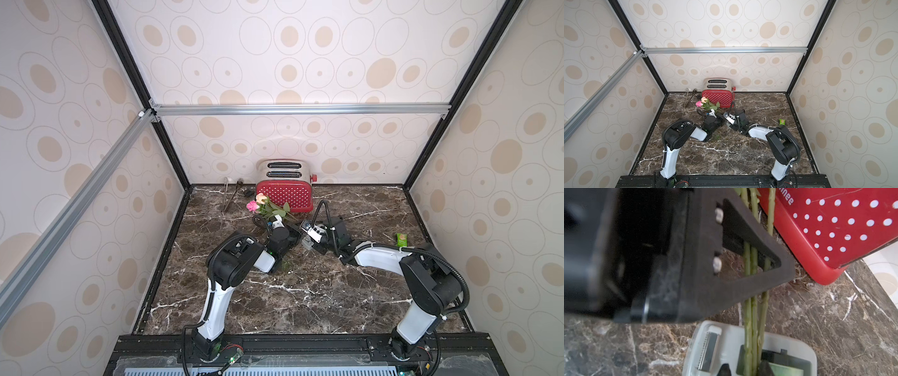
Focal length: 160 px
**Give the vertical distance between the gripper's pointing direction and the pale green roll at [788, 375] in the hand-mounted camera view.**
2.7 centimetres down

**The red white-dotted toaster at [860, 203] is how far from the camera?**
about 15.7 centimetres

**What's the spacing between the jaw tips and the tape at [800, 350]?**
about 7.2 centimetres

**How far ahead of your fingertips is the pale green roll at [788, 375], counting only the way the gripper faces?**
about 1.5 centimetres

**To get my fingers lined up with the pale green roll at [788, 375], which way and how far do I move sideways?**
3.3 centimetres right

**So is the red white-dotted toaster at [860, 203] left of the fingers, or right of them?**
right

